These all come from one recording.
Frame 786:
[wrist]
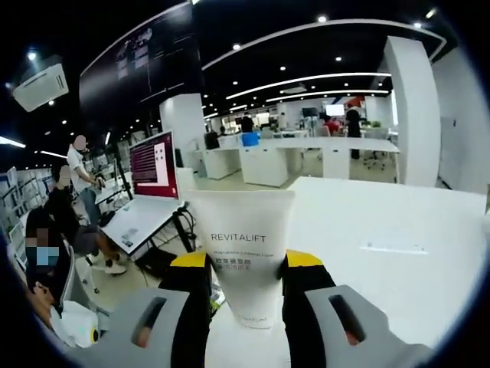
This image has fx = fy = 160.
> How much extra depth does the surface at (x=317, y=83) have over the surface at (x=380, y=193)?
418 centimetres
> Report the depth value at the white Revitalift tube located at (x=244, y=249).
8 centimetres
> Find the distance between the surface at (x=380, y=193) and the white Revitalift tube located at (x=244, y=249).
92 centimetres
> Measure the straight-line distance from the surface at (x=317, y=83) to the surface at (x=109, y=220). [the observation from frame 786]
661 centimetres
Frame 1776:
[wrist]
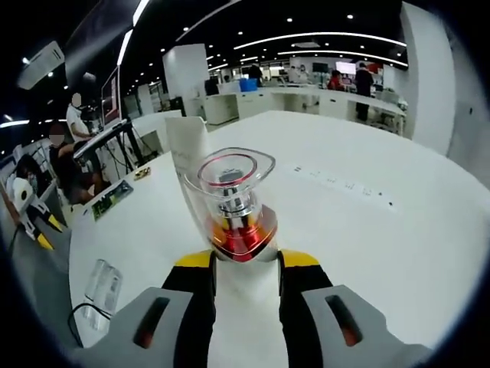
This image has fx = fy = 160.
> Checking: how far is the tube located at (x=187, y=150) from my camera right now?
10 centimetres
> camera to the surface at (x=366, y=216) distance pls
23 centimetres
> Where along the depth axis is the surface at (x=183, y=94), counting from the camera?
386 centimetres
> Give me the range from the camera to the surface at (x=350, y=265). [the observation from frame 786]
34 centimetres
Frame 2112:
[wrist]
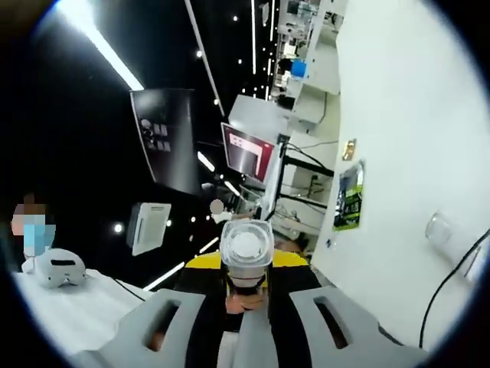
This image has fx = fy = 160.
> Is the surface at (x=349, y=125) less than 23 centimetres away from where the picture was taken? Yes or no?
no
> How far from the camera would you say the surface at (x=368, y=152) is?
29 centimetres
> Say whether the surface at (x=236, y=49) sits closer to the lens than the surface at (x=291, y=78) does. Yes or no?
no
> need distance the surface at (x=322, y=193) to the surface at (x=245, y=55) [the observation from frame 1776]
644 centimetres
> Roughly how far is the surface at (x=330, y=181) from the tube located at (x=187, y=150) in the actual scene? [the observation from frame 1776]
32 centimetres
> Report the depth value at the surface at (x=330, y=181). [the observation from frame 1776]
33 centimetres
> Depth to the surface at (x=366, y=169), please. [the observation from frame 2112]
28 centimetres
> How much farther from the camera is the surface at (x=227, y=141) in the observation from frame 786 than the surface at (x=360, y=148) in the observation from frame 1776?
303 centimetres
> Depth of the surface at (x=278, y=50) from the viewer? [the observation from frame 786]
264 centimetres
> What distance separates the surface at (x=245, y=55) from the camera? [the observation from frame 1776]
472 centimetres
